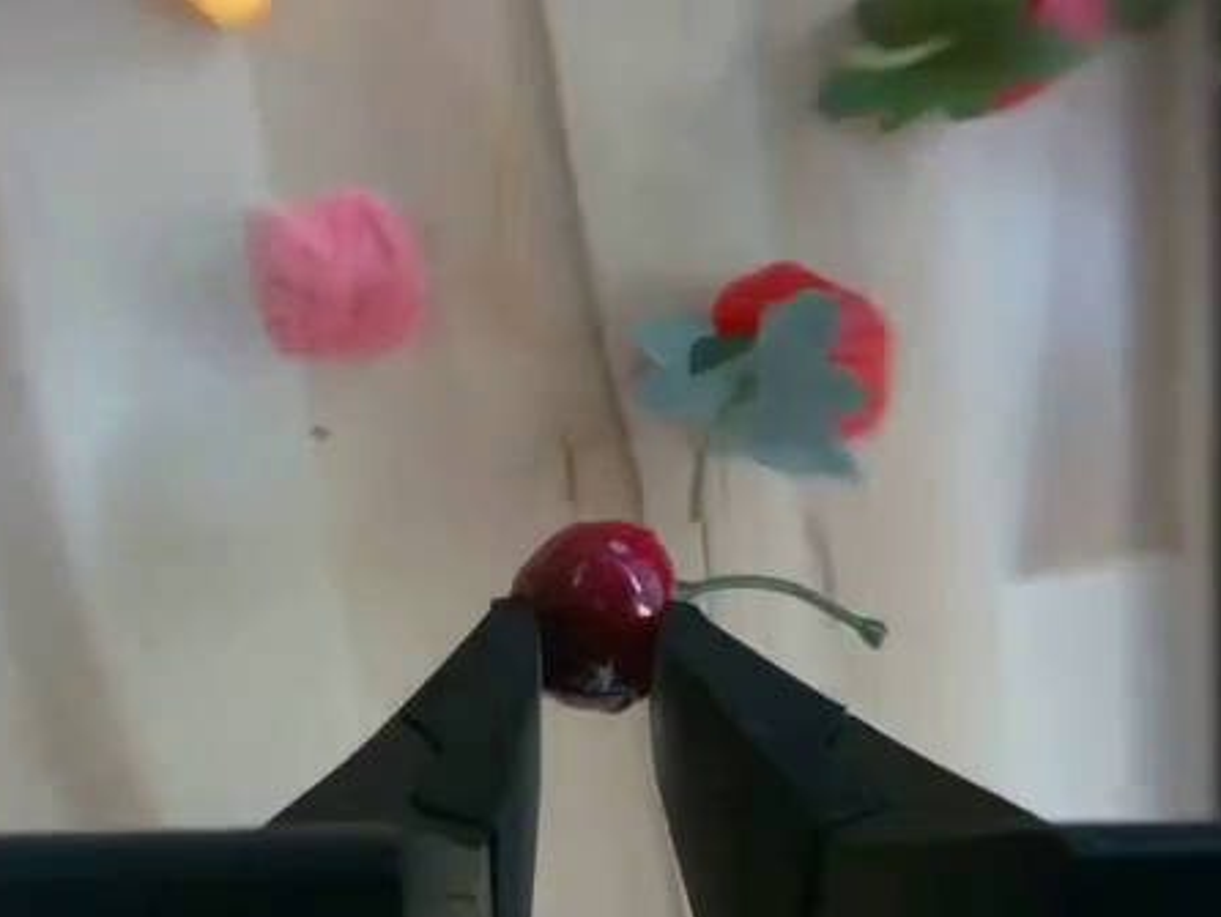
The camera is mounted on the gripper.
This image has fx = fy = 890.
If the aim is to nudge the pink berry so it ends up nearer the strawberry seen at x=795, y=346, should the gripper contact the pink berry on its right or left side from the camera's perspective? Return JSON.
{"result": "left"}
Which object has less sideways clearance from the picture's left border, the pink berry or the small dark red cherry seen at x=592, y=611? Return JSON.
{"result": "the pink berry"}
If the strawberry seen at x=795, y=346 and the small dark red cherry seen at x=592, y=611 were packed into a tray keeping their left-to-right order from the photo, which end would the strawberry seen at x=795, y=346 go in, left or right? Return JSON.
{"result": "right"}
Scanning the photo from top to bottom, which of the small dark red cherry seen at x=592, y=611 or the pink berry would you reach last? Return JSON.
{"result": "the small dark red cherry"}
